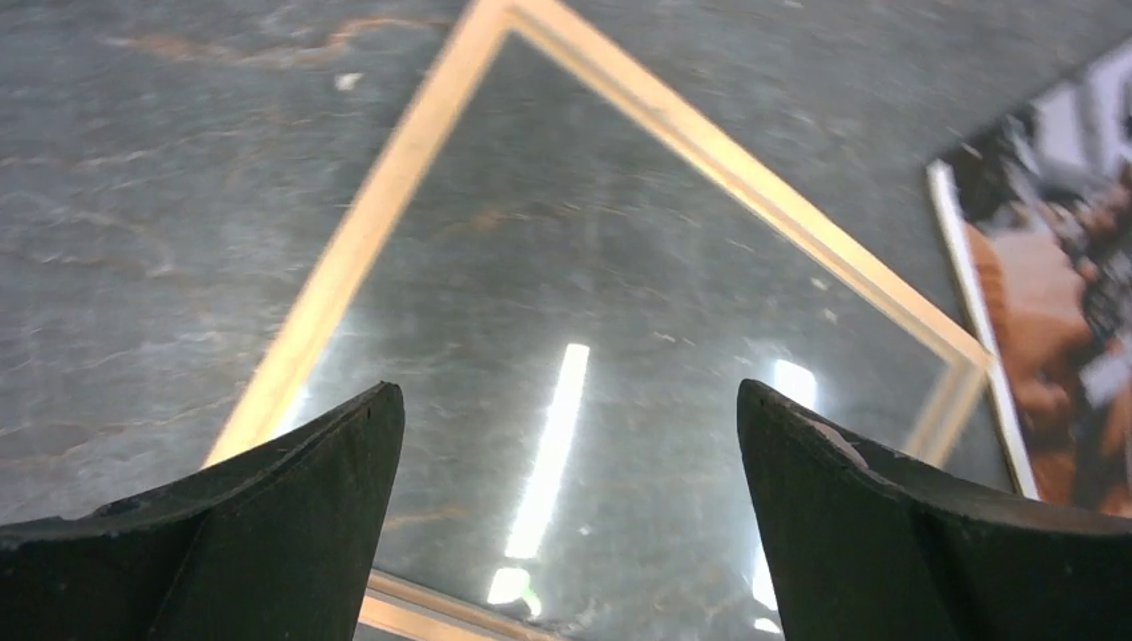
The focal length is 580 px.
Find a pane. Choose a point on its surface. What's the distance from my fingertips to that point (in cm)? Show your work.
Where the fingertips would meet: pixel (567, 394), depth ≈ 14.9 cm
Pane: pixel (580, 299), depth ≈ 34.0 cm
Ahead = object depth - fingertip depth = 34.0 - 14.9 = 19.1 cm
Right of the fingertips ≈ 0.5 cm
Down from the fingertips ≈ -3.2 cm
Distance = √(ahead² + right² + down²) = √(19.1² + 0.5² + (-3.2)²) = 19.4 cm
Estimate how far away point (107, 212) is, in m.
0.263
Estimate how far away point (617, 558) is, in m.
0.371
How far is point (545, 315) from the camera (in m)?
0.334
